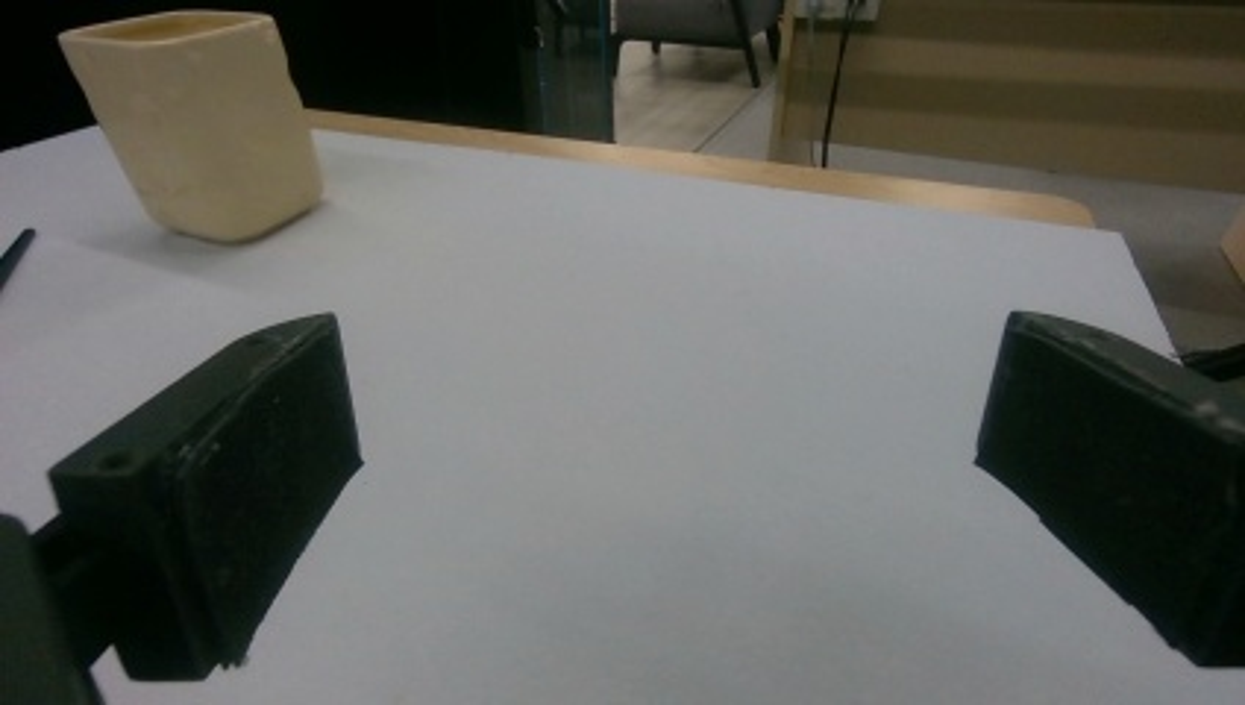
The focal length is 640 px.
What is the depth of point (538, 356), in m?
0.28
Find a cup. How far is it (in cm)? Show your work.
Position in the image: (180, 71)
Edges: (113, 150), (294, 89)
Span in pixels = sqrt((294 - 113)^2 + (150 - 89)^2) = 191 px
Real span: about 10.3 cm
Distance from the camera = focal length * real span / span in pixels = 640 * 10.3 / 191 = 34.5 cm
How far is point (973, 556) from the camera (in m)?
0.19
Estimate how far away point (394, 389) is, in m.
0.27
